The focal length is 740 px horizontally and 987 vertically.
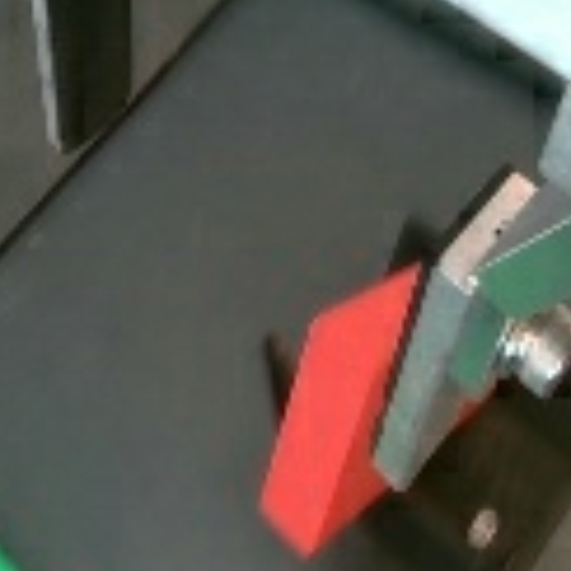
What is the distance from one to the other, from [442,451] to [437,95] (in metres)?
0.18

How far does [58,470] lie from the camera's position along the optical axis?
1.275 feet

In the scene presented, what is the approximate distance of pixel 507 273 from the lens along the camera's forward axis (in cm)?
10.6

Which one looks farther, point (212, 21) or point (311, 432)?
point (212, 21)

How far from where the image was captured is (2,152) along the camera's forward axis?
45.7cm

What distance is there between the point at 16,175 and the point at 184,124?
11.3 centimetres

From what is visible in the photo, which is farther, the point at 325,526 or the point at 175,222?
the point at 175,222

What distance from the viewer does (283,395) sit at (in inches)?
13.22

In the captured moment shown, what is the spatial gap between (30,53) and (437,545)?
0.34 meters

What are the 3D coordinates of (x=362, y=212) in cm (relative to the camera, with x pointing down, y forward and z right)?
(-3.0, 44.3, 4.3)

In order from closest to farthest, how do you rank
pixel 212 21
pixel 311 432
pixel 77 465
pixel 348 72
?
pixel 311 432
pixel 77 465
pixel 348 72
pixel 212 21

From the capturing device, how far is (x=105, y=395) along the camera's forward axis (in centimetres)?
40.7

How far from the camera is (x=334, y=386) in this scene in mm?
239

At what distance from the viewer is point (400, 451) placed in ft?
0.44

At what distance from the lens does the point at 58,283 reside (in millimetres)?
447

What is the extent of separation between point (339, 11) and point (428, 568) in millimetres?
304

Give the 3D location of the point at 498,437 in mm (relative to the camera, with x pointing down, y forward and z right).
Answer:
(56, 364, 101)

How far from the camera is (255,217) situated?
1.479 feet

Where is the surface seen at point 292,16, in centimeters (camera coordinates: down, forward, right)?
(-13.6, 52.3, 0.3)

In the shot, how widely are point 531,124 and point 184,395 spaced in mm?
233

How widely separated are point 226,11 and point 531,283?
1.506 ft

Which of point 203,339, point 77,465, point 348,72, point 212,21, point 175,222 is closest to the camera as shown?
point 77,465
